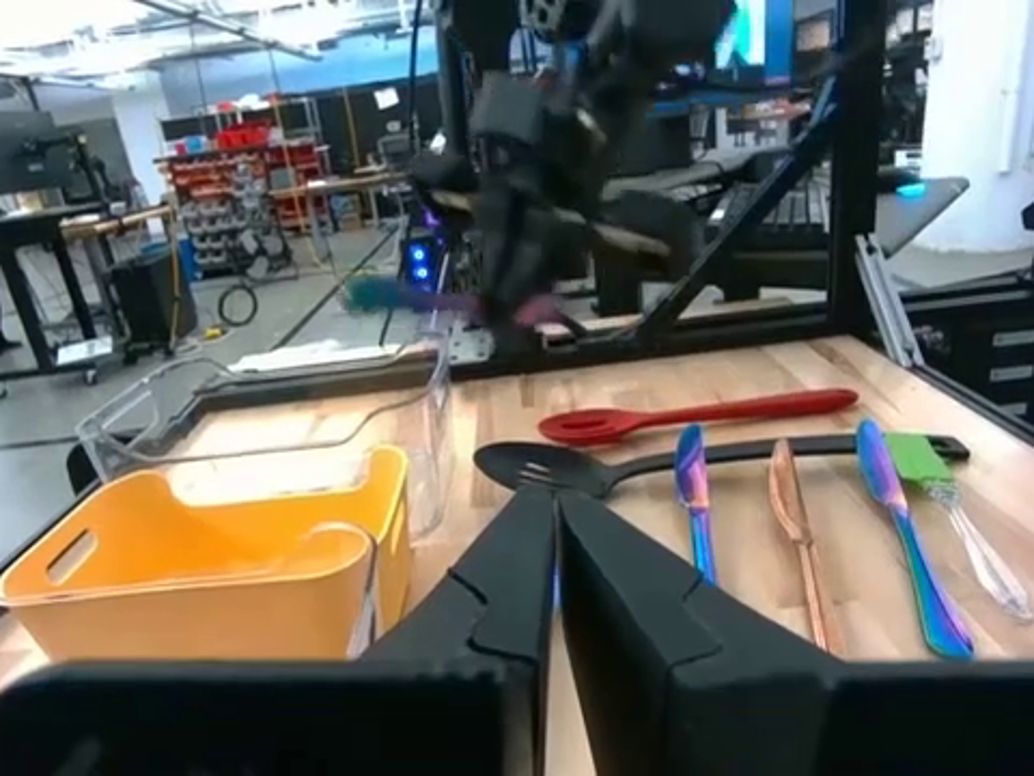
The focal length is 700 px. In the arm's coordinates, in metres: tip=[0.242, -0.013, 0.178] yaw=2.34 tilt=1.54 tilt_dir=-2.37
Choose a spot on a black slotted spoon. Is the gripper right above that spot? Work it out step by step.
Black slotted spoon: at (552, 466)
Where the gripper would land: below the image
Offset right in the image ≈ 0.011 m
Offset up in the image ≈ 0.375 m
Image right, in the arm's axes = (cos(yaw), sin(yaw)) = (cos(2.34), sin(2.34)) = (-0.696, 0.718)
Image up, in the arm's axes = (-sin(yaw), cos(yaw)) = (-0.718, -0.696)
Move = offset right * image right + offset up * image up = 0.011 * (-0.696, 0.718) + 0.375 * (-0.718, -0.696) = (-0.277, -0.253) m
Target = tip + move = (0.242, -0.013) + (-0.277, -0.253) = (-0.035, -0.266) m
Length of the move = sqrt((-0.277)^2 + (-0.253)^2) = 0.375 m
Lined up (within 0.02 m)? 0.375 >= 0.02, so no
